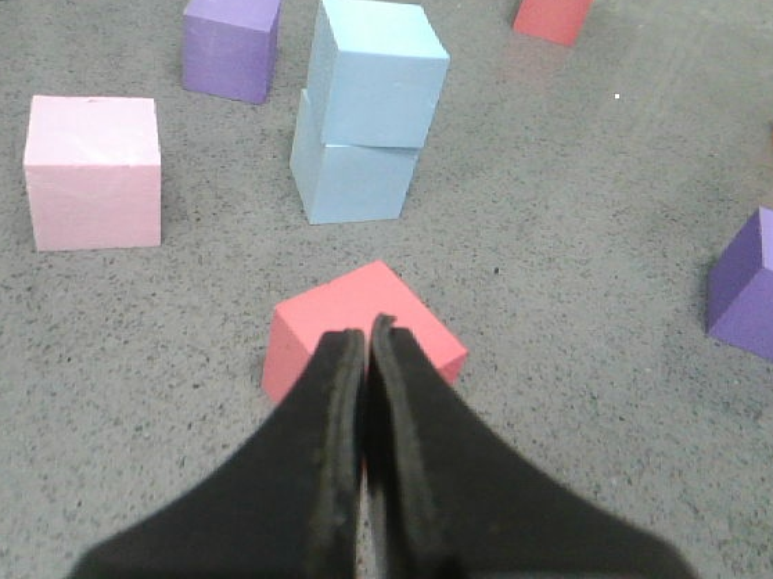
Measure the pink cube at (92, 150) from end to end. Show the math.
Real size ≈ 8.2 cm
Opposite edges: (92, 97), (92, 248)
Apparent size = 248 - 97 = 151 px
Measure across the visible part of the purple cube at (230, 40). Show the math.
Real size ≈ 6.3 cm
Opposite edges: (184, 31), (275, 50)
Apparent size = sqrt((275 - 184)^2 + (50 - 31)^2) = 93 px
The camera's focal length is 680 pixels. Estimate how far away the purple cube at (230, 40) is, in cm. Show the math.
Depth = focal length * real size / apparent size = 680 * 6.3 / 93 = 46.1 cm
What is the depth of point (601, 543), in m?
0.06
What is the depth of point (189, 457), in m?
0.29
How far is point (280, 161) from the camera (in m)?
0.46
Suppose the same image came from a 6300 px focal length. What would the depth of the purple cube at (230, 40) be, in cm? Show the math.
Depth = focal length * real size / apparent size = 6300 * 6.3 / 93 = 426.8 cm
